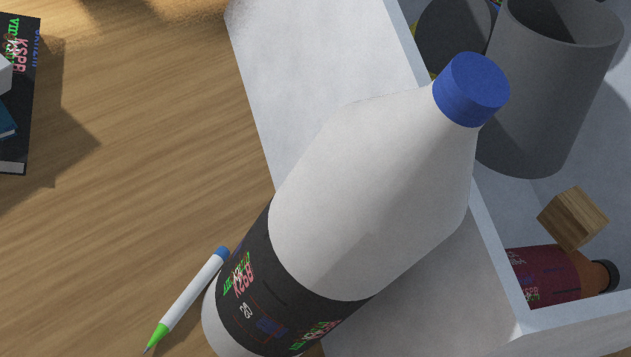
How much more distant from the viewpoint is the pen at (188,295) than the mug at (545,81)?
93 millimetres
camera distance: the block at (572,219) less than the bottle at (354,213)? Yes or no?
no
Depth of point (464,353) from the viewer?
406 millimetres
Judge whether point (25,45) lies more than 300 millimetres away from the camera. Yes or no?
yes
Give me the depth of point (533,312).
374 millimetres
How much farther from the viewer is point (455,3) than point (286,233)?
158 millimetres
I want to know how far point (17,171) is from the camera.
533 millimetres
